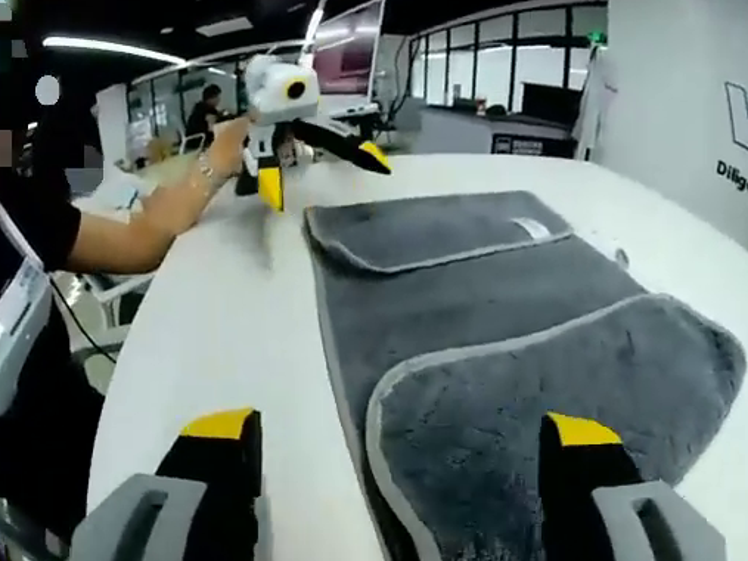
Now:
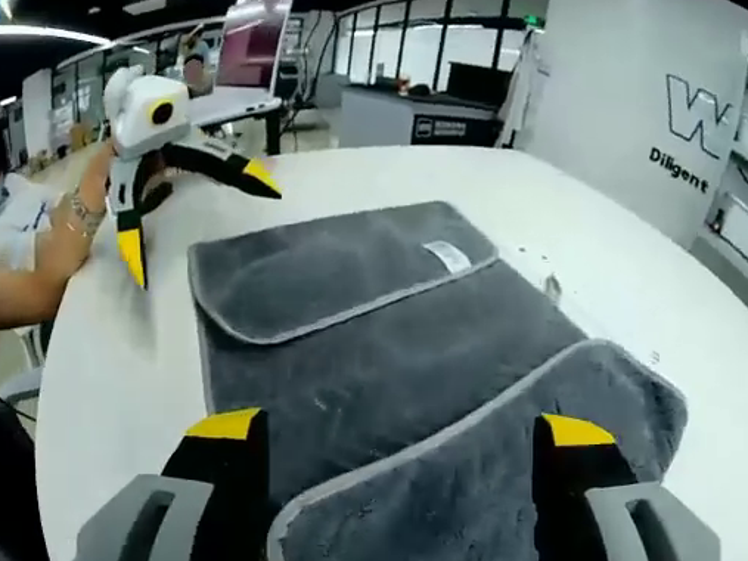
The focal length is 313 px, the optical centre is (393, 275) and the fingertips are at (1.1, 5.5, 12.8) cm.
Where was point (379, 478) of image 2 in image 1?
[476, 358]
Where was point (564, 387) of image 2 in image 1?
[632, 323]
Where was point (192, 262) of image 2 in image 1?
[309, 217]
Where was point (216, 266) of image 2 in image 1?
[331, 220]
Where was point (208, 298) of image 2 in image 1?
[327, 238]
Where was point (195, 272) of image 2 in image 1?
[313, 223]
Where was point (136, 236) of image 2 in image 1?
[276, 173]
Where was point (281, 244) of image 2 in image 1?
[386, 211]
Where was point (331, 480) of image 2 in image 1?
[434, 353]
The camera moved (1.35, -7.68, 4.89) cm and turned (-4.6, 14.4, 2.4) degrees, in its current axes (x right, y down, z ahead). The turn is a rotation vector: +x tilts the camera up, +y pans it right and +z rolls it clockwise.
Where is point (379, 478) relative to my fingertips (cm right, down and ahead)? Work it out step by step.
In image 1: (476, 358)
Lens distortion: too large to triangulate
Depth ≈ 15.6 cm
Right of the camera ≈ -0.8 cm
Down from the camera ≈ 12.0 cm
Offset = (right, down, depth) - fingertips = (-0.8, 12.0, 15.6) - (1.1, 5.5, 12.8) = (-1.9, 6.5, 2.8) cm
Between the fingers? no
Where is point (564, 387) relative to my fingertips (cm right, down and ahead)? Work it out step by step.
In image 1: (632, 323)
Lens distortion: too large to triangulate
Depth ≈ 22.2 cm
Right of the camera ≈ 14.3 cm
Down from the camera ≈ 9.4 cm
Offset = (right, down, depth) - fingertips = (14.3, 9.4, 22.2) - (1.1, 5.5, 12.8) = (13.2, 3.9, 9.4) cm
Between the fingers? no
